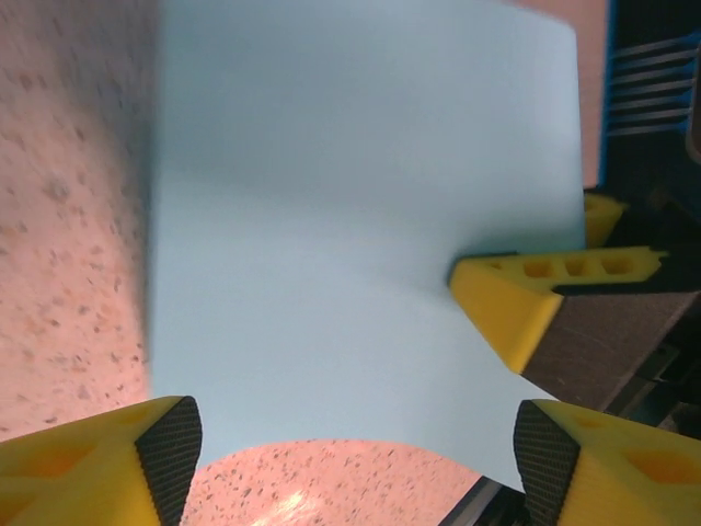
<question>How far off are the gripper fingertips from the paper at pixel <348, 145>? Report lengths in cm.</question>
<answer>9.6 centimeters</answer>
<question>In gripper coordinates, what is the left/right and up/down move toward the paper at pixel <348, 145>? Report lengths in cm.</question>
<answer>left 0.3 centimeters and up 4.1 centimeters</answer>
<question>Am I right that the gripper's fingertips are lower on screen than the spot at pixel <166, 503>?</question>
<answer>no</answer>
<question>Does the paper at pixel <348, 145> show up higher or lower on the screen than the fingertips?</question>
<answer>higher</answer>
